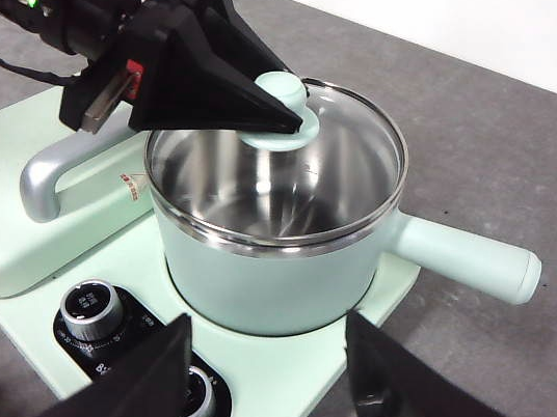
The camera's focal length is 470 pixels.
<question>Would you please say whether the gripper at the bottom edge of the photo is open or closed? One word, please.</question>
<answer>Open</answer>
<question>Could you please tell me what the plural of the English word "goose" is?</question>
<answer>It is "geese".</answer>
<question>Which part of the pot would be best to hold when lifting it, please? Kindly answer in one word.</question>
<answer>Handle</answer>
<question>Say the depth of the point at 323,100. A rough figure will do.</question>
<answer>31 cm</answer>
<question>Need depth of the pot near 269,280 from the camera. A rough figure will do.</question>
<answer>25 cm</answer>
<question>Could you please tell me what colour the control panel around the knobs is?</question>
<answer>The control panel around the knobs is black.</answer>
